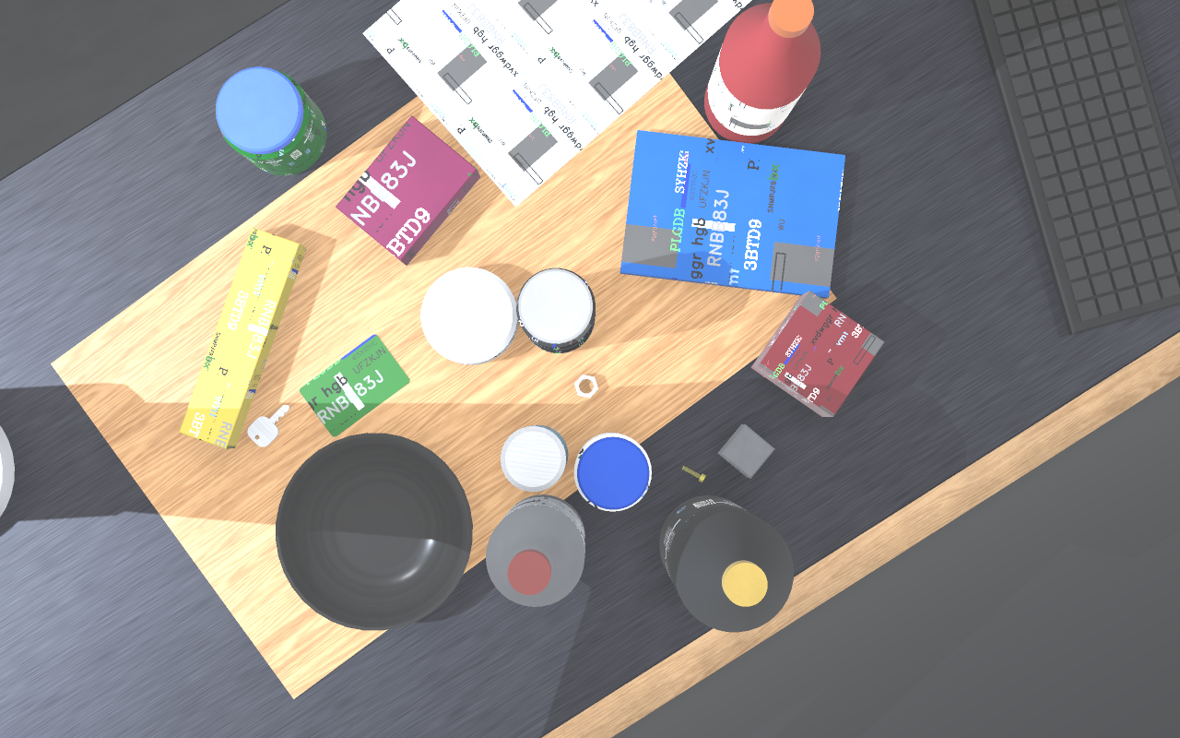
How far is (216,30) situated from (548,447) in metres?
0.82

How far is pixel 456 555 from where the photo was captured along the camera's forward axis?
4.221 feet

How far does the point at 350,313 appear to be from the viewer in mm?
1319

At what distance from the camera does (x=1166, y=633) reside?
1.21 metres

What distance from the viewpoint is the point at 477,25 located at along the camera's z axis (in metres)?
1.33

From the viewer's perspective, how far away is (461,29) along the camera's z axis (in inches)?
52.26

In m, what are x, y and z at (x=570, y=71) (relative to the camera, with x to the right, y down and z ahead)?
(-0.018, -0.268, 1.326)

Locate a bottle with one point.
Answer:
(725, 564)

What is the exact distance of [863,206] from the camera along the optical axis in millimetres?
1325

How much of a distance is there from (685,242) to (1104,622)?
1.668 feet

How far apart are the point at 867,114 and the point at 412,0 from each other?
1.393 ft

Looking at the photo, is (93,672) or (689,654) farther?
(689,654)

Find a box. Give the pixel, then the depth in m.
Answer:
(242, 339), 1.283 m

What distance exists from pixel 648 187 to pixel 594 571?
34.6 cm

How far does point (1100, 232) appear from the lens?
1.31 meters

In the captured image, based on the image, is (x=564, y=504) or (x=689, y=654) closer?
(x=564, y=504)

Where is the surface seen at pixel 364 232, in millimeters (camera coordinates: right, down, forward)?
(-203, -122, 1322)

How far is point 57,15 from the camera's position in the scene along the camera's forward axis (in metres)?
1.46

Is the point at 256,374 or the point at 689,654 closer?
the point at 256,374
